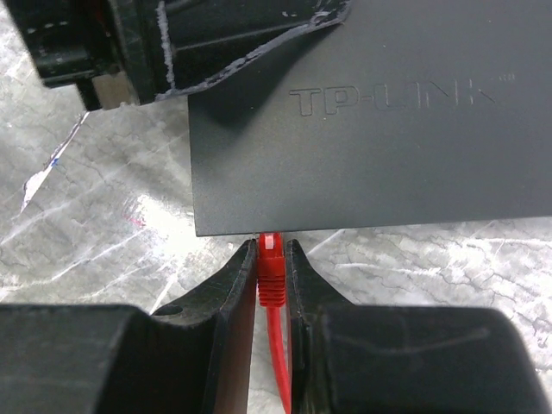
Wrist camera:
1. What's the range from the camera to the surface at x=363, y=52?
13.0 centimetres
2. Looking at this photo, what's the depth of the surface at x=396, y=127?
13.0 centimetres
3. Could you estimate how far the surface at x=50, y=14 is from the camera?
6.3 centimetres
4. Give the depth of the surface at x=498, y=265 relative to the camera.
15.3 centimetres
